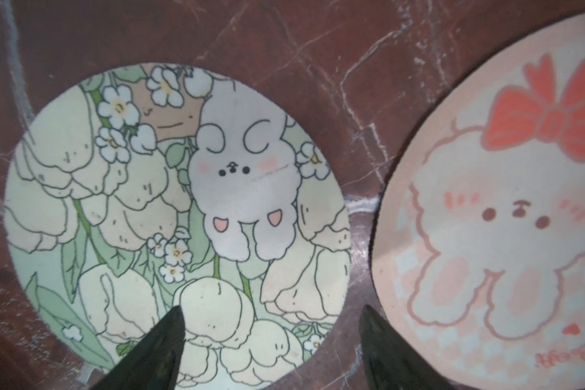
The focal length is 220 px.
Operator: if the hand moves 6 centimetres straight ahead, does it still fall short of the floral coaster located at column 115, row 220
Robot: No
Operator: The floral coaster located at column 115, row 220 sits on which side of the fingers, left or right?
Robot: left
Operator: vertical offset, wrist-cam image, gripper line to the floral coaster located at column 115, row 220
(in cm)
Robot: up by 2.6
